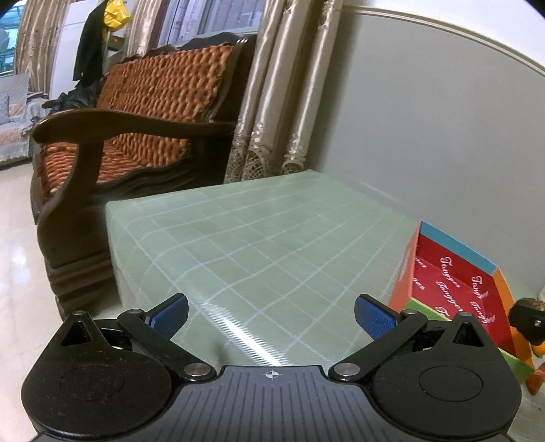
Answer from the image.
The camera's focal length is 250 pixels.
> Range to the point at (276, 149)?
65.9 cm.
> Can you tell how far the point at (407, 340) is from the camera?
7.2 cm.
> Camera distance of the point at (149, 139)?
83.5 cm.
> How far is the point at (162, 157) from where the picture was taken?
77.9 cm.
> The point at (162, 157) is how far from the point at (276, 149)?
40.1 cm.
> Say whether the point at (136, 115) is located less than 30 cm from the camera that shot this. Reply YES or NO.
NO.
